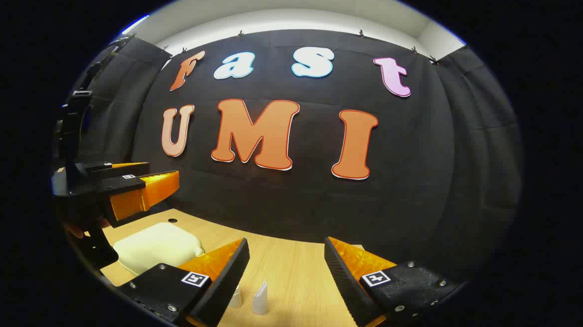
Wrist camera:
**Question:** Tell me if the black cloth wall located at (288, 204) is beyond 1.1 m from the camera.
**Answer:** no

**Question:** How far into the scene is the surface at (330, 146), counting from the camera? Use meters. Tell me briefly.
**Answer:** The surface at (330, 146) has a depth from the camera of 0.610 m.

**Question:** How much distance separates the camera from the surface at (382, 89)? Use meters. Tell me briefly.
**Answer:** In this image, the depth of the surface at (382, 89) is roughly 0.551 m.

